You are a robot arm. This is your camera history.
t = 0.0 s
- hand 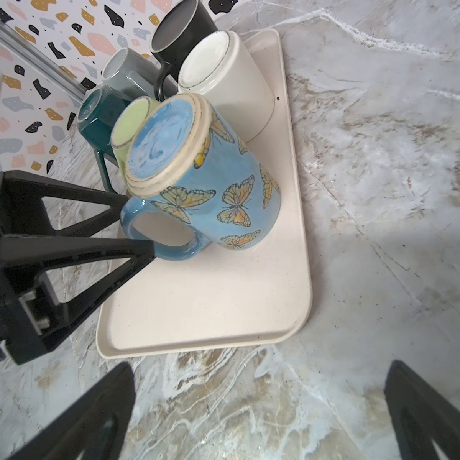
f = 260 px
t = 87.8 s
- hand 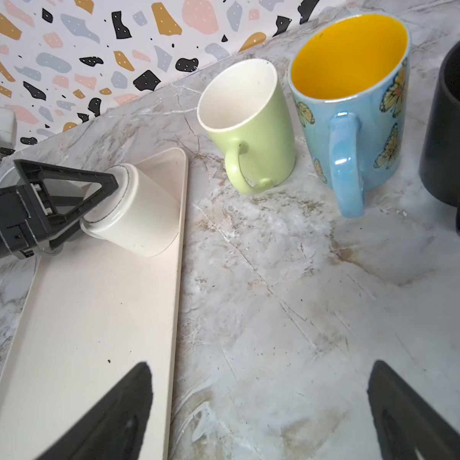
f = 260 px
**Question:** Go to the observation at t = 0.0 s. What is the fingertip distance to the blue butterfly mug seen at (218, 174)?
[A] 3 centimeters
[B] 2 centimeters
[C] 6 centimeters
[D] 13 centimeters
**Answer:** [D] 13 centimeters

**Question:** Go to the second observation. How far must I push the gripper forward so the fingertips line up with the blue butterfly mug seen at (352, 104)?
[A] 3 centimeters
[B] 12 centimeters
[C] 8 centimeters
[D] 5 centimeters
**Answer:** [B] 12 centimeters

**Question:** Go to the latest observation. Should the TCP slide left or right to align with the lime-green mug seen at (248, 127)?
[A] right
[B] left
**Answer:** [B] left

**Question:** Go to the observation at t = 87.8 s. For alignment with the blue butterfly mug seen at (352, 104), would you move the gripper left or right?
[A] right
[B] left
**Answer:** [A] right

